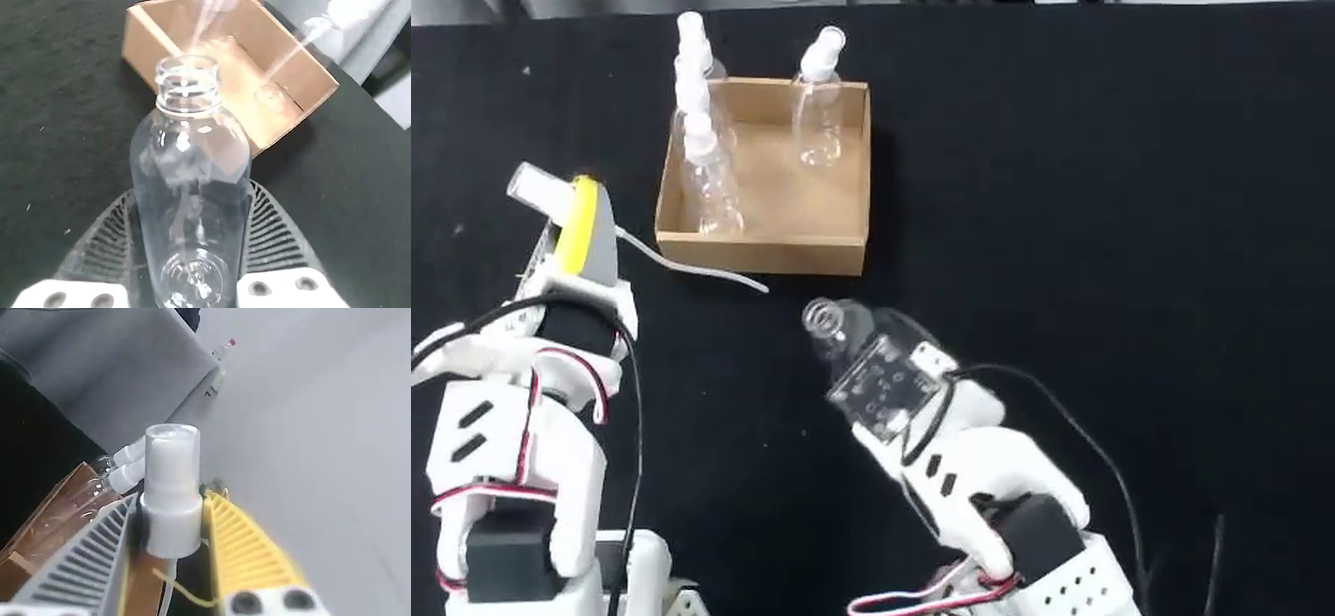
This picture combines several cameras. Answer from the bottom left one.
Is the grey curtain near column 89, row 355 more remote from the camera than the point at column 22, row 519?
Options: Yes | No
Yes
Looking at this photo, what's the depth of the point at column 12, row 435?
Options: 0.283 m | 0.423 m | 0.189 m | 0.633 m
0.423 m
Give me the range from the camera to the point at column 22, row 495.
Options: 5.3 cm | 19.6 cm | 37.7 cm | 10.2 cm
37.7 cm
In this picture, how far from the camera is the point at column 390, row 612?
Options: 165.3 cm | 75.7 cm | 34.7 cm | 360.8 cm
75.7 cm
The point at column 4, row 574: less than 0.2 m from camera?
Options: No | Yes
No
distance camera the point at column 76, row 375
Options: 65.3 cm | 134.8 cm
65.3 cm
